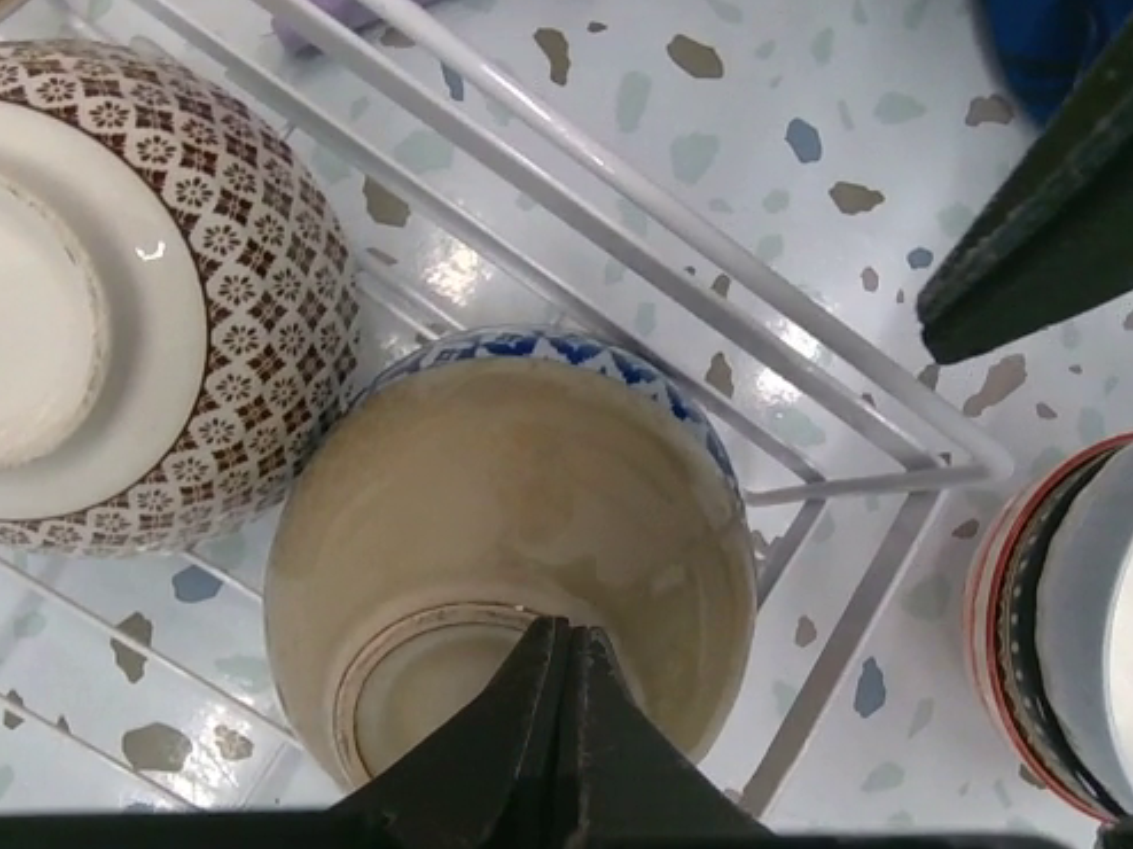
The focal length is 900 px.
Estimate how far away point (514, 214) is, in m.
0.284
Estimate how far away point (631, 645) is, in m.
0.154
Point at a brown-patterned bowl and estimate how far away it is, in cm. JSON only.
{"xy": [118, 320], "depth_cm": 15.5}
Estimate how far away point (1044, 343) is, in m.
0.319
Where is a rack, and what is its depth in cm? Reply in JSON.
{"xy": [813, 370], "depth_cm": 18.7}
